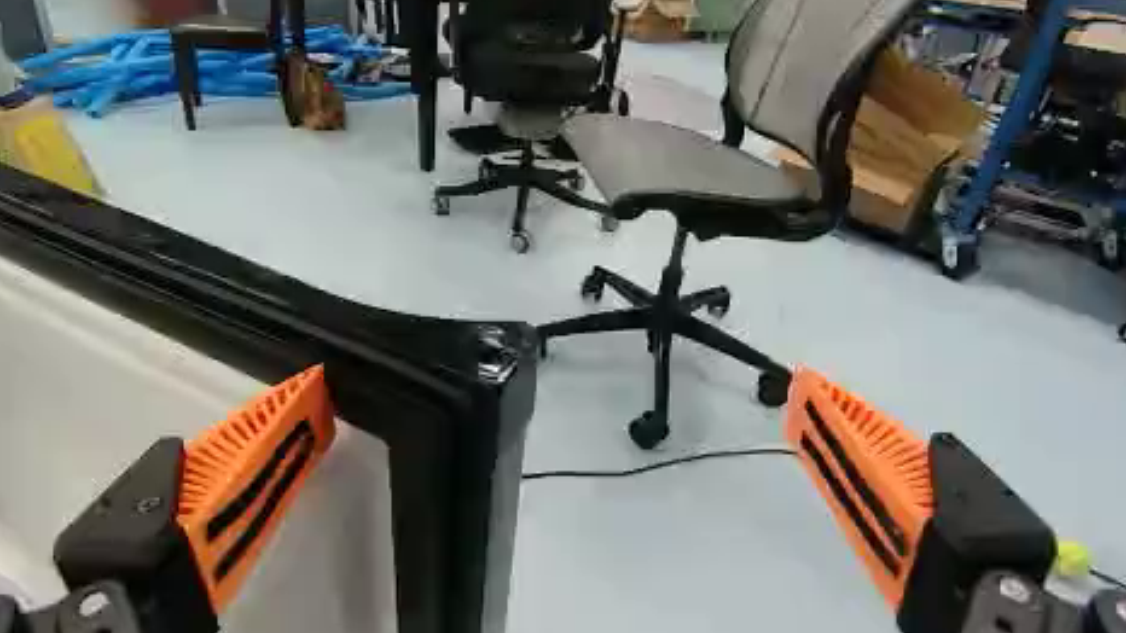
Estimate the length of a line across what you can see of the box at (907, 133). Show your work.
Physical size ≈ 61.4 cm
Edges: (861, 220), (939, 75)
Size in pixels = √((939 - 861)² + (220 - 75)²) = 165 px
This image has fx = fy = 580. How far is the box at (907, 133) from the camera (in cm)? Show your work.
Distance from the camera = focal length · physical size / size in pixels = 580 · 61.4 / 165 = 215.8 cm
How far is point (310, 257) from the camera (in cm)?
179.5
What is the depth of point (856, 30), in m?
1.063
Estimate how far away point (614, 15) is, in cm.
192.1
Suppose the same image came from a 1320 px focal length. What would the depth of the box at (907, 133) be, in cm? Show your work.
Distance from the camera = focal length · physical size / size in pixels = 1320 · 61.4 / 165 = 491.2 cm
